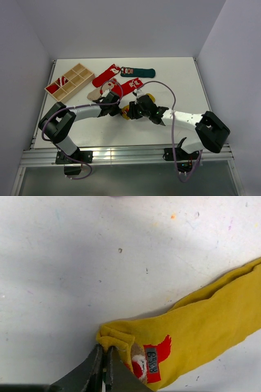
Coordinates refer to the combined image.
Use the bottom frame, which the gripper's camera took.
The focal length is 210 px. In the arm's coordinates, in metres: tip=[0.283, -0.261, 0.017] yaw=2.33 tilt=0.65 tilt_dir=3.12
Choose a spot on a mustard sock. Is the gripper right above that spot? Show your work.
Mustard sock: at (207, 326)
Going straight down, the gripper lands at: (101, 344)
Error right in the picture ≈ 0.095 m
Error up in the picture ≈ 0.001 m
Picture right, in the arm's axes = (cos(yaw), sin(yaw)) = (cos(2.33), sin(2.33)) = (-0.688, 0.725)
Picture up, in the arm's axes = (-sin(yaw), cos(yaw)) = (-0.725, -0.688)
Move = error right × picture right + error up × picture up = 0.095 × (-0.688, 0.725) + 0.001 × (-0.725, -0.688) = (-0.066, 0.068) m
Target = tip + move = (0.283, -0.261) + (-0.066, 0.068) = (0.217, -0.193) m
Distance to move = √((-0.066)² + 0.068²) = 0.095 m
Lined up (within 0.02 m)? 0.095 ≥ 0.02, so no
